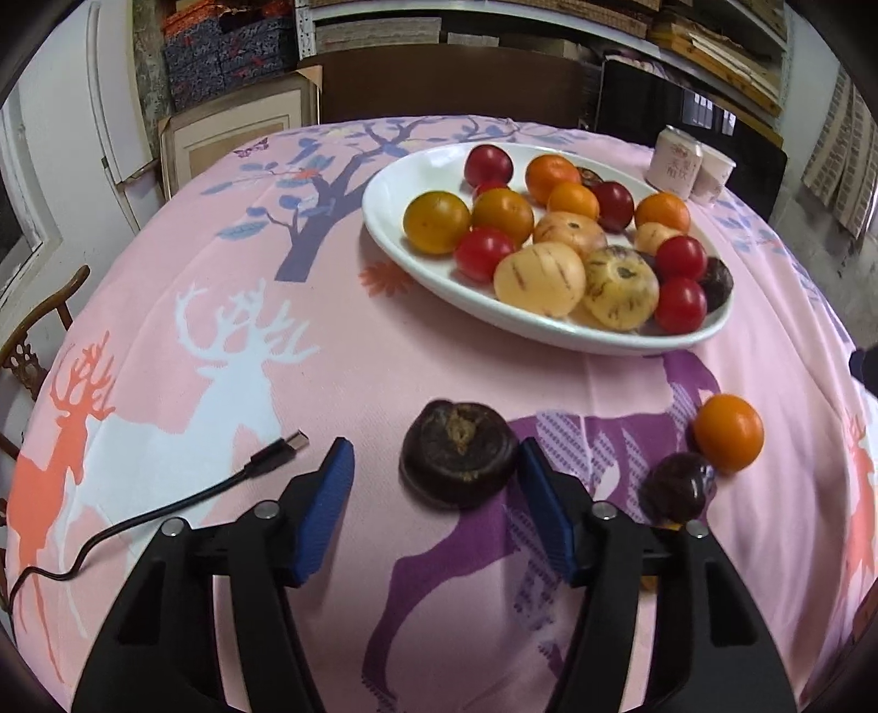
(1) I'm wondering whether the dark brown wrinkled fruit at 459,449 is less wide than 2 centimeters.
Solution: nope
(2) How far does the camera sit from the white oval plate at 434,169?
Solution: ~24.1 centimeters
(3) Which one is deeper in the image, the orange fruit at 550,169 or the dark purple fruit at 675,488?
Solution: the orange fruit
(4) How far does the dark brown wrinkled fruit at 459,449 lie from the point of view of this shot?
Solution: ~10.6 centimeters
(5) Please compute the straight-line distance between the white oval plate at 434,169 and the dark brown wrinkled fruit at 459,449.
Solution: ~22.7 centimeters
